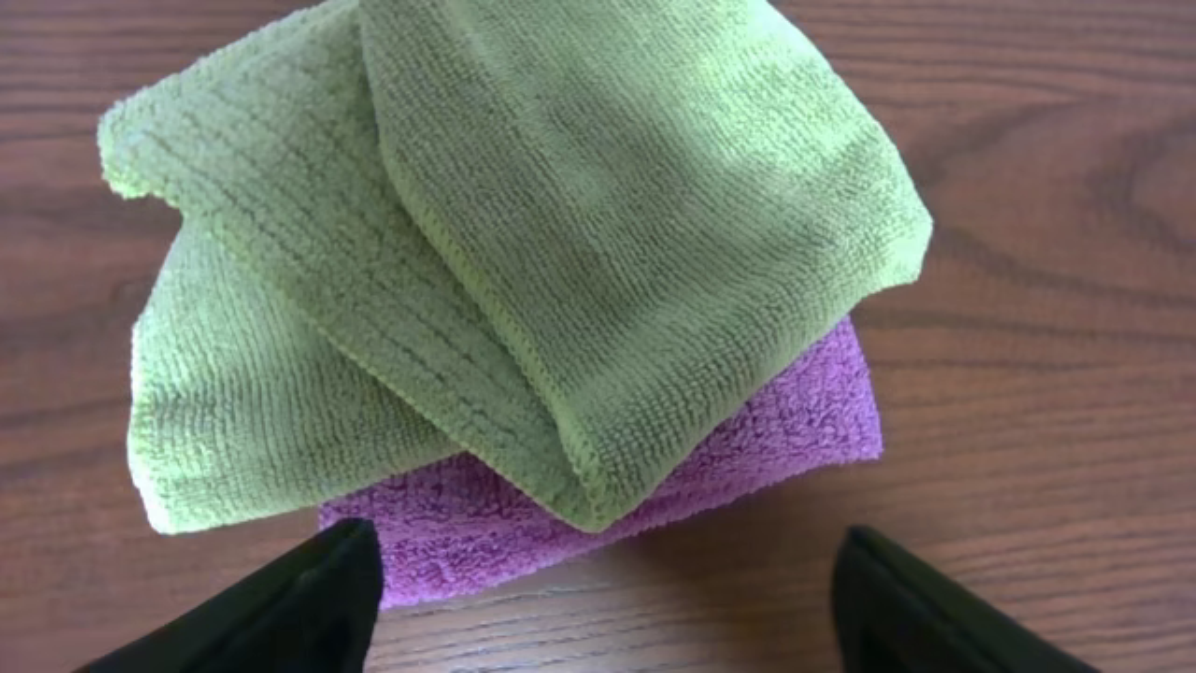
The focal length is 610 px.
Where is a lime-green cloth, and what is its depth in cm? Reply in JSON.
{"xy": [546, 206], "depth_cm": 13.4}
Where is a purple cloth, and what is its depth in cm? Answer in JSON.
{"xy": [468, 535], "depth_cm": 15.2}
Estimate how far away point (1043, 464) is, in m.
0.20
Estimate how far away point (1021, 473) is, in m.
0.20
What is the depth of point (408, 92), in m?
0.13
